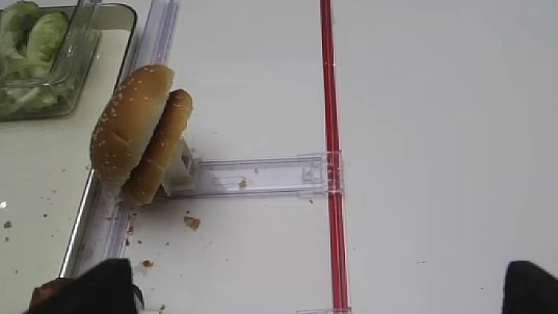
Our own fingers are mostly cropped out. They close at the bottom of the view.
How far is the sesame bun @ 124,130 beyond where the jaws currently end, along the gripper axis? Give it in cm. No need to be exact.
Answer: The approach-axis offset between the TCP and the sesame bun @ 124,130 is 20 centimeters.
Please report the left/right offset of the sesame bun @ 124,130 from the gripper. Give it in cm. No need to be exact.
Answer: In the left-right direction, the sesame bun @ 124,130 is displaced from the claw by 12 centimeters to the left.
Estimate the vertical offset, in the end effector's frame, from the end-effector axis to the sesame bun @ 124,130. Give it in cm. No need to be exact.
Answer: The TCP, moving up or down in gripper coordinates to center on the sesame bun @ 124,130, needs to go 3 centimeters down.
